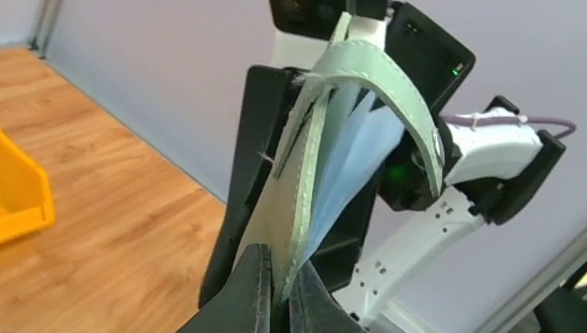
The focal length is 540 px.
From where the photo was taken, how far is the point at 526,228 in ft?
2.789

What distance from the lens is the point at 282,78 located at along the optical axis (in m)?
0.265

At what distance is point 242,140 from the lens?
0.860 ft

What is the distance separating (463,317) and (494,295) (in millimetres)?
71

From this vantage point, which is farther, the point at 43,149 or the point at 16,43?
the point at 16,43

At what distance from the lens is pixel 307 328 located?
8.6 cm

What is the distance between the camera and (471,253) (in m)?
0.895

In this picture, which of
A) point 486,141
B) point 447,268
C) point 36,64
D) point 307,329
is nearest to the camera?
point 307,329

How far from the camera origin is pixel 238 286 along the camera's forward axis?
0.351ft

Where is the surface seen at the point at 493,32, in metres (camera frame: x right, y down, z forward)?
(0.290, -0.193, 0.785)

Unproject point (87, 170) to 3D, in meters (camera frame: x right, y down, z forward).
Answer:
(-0.323, 0.006, 0.830)

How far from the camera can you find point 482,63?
2.628 ft

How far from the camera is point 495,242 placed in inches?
34.44

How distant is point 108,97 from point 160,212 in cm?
35.3

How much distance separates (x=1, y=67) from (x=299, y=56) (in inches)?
32.30

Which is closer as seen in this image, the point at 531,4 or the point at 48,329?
the point at 48,329

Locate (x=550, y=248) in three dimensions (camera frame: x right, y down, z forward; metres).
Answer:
(0.407, 0.130, 0.845)

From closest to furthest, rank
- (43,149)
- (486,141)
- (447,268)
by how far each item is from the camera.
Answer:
(486,141)
(43,149)
(447,268)

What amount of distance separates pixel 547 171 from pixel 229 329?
1.851 ft

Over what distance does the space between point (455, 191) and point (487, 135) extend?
0.438ft

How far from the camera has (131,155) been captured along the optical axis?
0.921 metres

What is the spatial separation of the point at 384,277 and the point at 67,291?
383 millimetres

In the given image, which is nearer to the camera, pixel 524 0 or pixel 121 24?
pixel 524 0
